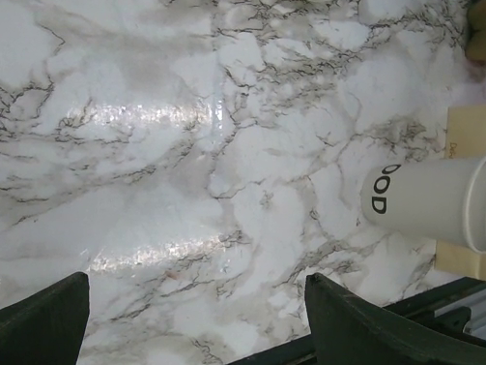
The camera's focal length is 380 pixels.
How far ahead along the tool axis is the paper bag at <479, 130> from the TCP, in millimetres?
About 286 millimetres, forward only.
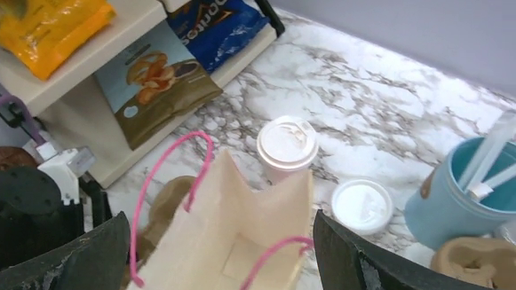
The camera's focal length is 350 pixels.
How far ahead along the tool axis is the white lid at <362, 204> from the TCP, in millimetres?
About 235 millimetres, forward only.
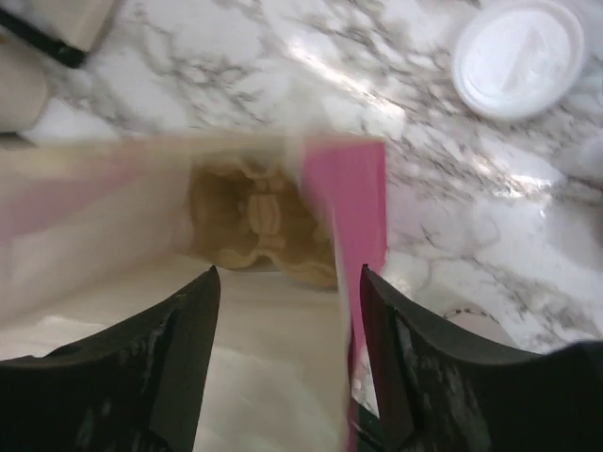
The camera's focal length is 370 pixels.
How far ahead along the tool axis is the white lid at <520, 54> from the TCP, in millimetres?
About 204 millimetres, forward only.
